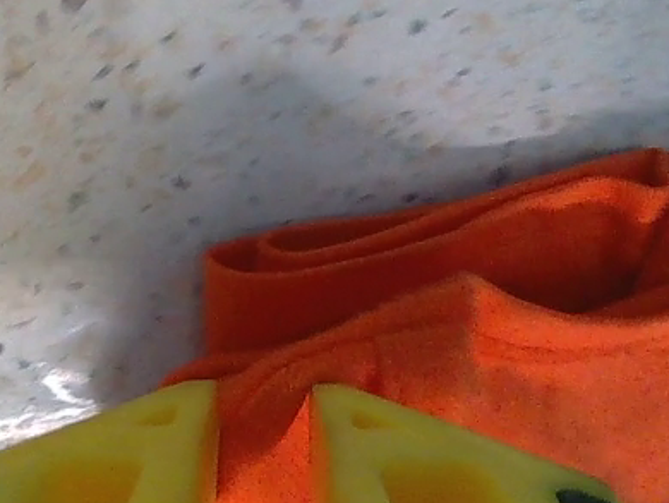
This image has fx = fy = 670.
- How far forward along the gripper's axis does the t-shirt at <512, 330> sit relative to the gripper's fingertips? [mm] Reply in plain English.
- For the fingertips to be even with the t-shirt at <512, 330>, the arm must advance 28 mm.
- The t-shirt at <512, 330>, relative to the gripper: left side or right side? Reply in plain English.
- To bring the tool in line with the t-shirt at <512, 330>, nudge it right.
